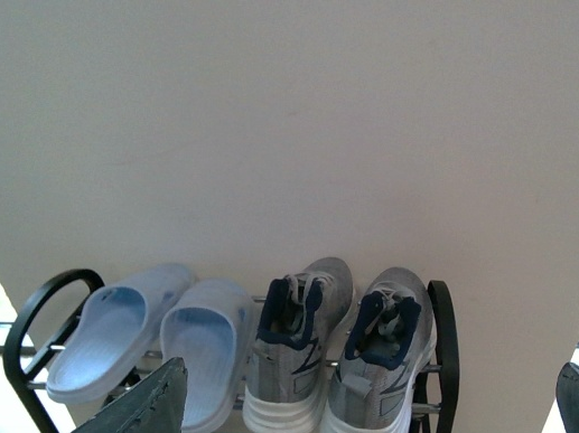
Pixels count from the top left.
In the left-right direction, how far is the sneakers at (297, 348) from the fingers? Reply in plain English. Lining my fingers up with the sneakers at (297, 348) takes a sideways move of 1.8 in to the left.
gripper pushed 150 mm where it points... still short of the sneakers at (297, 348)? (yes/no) yes
